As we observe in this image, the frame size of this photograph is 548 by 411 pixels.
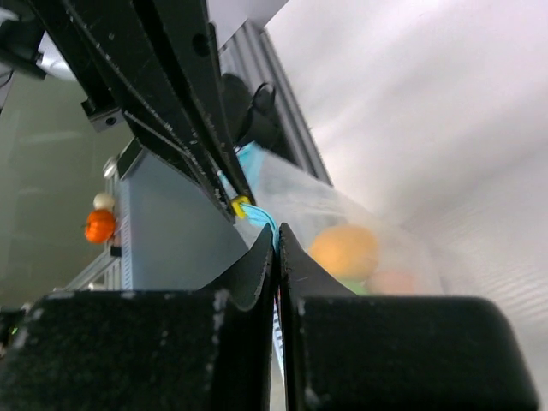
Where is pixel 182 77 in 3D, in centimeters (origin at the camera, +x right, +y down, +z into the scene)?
(-4.4, -6.1, 15.5)

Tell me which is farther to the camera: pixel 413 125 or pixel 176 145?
pixel 413 125

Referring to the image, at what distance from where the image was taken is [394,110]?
15.89 inches

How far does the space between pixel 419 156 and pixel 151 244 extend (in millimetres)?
555

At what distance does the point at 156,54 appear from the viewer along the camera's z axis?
14.2 cm

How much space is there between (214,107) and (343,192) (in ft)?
0.93

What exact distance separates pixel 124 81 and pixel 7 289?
5.396ft

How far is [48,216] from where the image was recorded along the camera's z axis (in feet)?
4.37

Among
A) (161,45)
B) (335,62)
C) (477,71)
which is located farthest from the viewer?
(335,62)

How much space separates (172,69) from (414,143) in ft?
0.99

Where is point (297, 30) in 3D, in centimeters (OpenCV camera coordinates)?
(3.4, -30.2, 56.4)

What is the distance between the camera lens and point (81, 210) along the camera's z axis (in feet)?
4.56

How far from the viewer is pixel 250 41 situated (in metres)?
0.64

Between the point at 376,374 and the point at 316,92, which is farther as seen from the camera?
the point at 316,92

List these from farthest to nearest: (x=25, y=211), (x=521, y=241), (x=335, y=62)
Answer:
(x=25, y=211) → (x=335, y=62) → (x=521, y=241)

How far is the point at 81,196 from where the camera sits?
137.0cm

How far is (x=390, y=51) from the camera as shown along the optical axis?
16.88 inches

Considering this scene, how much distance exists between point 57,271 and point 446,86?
1.61 metres

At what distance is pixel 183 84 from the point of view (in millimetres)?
157

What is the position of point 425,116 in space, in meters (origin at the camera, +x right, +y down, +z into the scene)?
(0.166, -0.104, 0.375)

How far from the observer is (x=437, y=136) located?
0.36 m

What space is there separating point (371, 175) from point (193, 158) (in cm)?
28.5

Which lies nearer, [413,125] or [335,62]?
[413,125]
